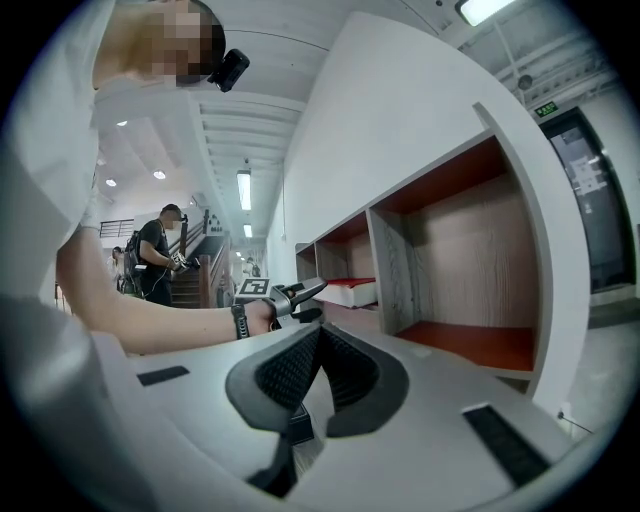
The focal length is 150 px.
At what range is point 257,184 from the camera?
2.78 meters

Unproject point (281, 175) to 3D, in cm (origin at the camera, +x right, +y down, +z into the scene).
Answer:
(-69.4, -131.6, 239.0)

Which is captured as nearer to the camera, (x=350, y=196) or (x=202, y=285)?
(x=350, y=196)

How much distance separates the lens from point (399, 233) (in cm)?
32.9

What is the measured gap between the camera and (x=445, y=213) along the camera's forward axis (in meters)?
0.27

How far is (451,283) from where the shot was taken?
0.845 feet

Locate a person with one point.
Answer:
(158, 265)

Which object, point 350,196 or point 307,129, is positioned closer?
point 350,196

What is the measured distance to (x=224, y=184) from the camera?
257.7 cm

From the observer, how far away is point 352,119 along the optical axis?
0.56m

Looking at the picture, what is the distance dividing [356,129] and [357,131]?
0.047ft

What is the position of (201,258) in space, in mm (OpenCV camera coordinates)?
(-2253, 126, 2386)

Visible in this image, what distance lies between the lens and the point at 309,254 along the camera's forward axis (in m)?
0.90

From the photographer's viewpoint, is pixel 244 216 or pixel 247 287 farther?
pixel 244 216

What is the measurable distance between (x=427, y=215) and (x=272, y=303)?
1.256ft

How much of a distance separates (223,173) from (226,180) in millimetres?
226

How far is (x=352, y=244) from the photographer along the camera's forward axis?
0.59 metres

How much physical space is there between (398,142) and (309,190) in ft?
2.69
